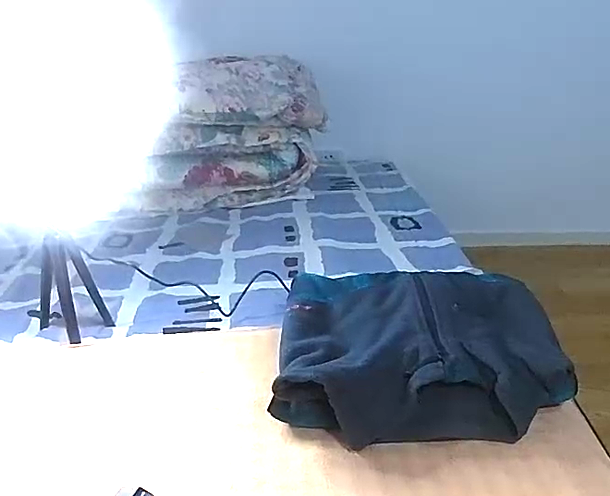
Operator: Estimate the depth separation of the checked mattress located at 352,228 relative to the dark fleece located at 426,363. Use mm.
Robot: 596 millimeters
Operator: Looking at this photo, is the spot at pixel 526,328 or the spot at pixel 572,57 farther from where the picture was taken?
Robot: The spot at pixel 572,57
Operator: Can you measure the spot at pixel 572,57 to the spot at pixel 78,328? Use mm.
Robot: 1703 millimeters
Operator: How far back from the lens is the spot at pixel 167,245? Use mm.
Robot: 1075 millimeters
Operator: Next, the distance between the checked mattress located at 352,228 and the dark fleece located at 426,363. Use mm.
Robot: 614 millimeters
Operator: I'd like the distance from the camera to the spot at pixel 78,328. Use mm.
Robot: 766 millimeters
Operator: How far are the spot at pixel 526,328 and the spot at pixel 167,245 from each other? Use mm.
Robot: 713 millimeters
